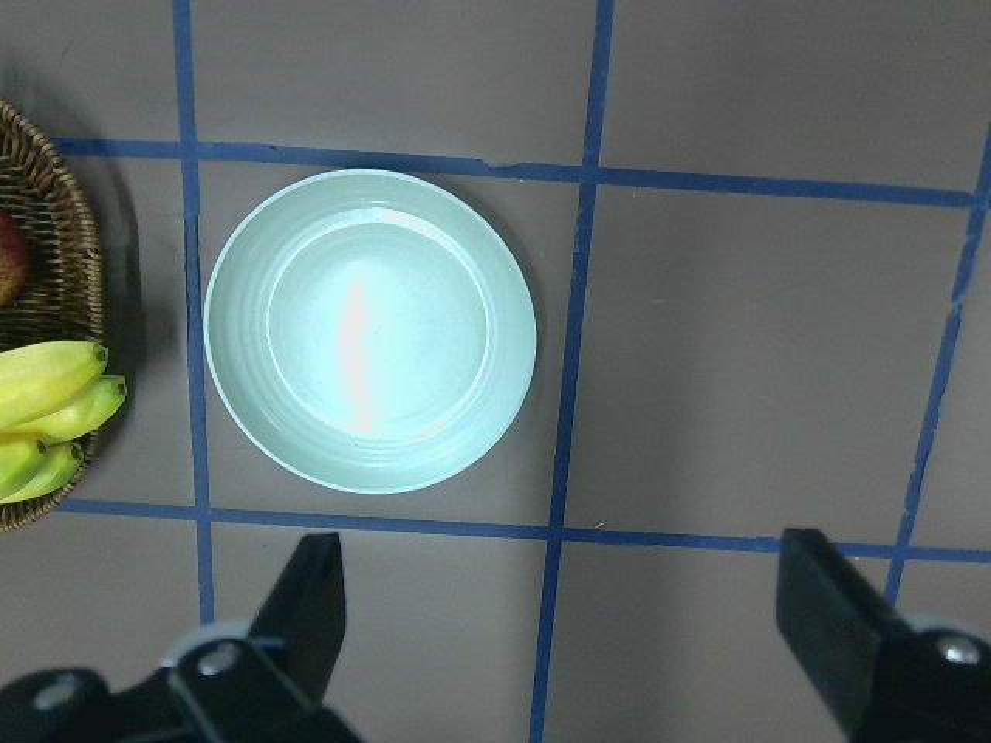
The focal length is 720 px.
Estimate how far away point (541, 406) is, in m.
0.469
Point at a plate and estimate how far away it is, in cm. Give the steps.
Position in the image: (369, 328)
Opposite edges: (205, 331), (534, 331)
Size in the image = 534 − 205 = 329 px
True size ≈ 19.7 cm
Depth = focal length × true size / size in the image = 720 × 19.7 / 329 = 43.1 cm
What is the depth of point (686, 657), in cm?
51.7
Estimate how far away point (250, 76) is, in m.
0.418
